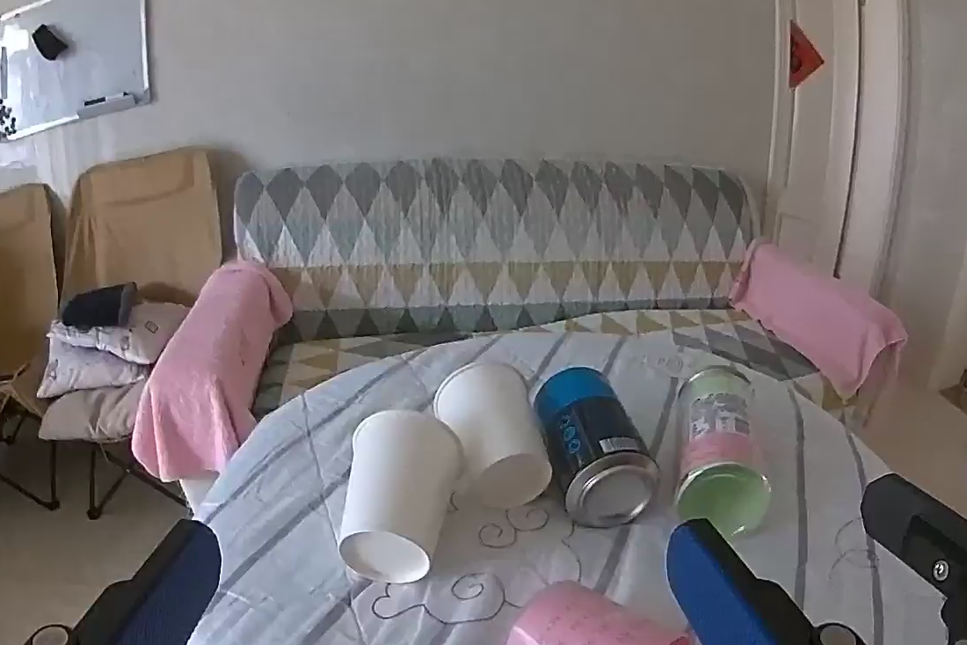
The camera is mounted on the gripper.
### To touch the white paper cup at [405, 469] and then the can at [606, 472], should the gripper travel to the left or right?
Right

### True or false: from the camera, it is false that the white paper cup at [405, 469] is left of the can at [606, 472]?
False

